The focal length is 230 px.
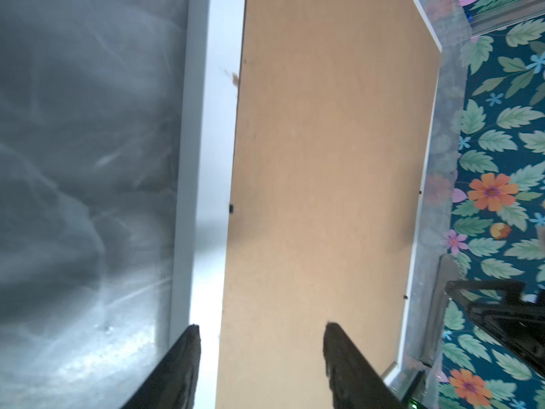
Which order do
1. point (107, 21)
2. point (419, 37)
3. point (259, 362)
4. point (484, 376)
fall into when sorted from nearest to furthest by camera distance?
point (107, 21), point (259, 362), point (419, 37), point (484, 376)

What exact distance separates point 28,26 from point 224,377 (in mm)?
188

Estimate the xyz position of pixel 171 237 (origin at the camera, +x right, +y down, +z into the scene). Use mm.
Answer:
(-56, 17, 125)

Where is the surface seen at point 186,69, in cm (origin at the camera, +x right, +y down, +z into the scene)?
(-4.6, -6.6, 11.9)

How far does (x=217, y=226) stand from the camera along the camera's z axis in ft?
0.41

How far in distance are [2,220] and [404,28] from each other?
0.37 metres

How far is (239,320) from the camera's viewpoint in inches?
5.86

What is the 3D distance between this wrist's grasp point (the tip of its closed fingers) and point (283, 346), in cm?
10.0

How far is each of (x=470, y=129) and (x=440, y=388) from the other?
2.300 feet

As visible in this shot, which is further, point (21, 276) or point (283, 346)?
point (283, 346)

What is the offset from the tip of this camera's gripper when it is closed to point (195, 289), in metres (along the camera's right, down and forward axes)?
(-0.037, -0.010, 0.026)

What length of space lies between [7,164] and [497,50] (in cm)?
84.2

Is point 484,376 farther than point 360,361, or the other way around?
point 484,376

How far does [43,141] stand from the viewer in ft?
0.29

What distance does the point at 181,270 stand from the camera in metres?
0.12

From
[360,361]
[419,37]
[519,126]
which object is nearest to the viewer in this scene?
[360,361]

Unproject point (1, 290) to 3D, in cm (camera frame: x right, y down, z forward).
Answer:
(-10.4, 3.1, 8.3)

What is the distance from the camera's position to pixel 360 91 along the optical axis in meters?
0.22

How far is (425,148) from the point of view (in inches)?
15.03

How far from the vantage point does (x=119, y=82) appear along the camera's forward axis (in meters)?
0.10

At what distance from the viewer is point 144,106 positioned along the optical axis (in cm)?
11.0

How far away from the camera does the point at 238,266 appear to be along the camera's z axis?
5.65 inches

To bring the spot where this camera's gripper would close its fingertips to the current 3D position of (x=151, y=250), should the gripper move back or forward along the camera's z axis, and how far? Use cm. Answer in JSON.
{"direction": "forward", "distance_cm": 2.5}

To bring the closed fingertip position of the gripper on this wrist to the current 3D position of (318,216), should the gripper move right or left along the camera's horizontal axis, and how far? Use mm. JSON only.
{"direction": "right", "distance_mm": 42}

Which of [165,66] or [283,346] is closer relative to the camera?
[165,66]

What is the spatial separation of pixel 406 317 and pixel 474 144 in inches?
18.45

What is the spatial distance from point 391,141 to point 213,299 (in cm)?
26.0
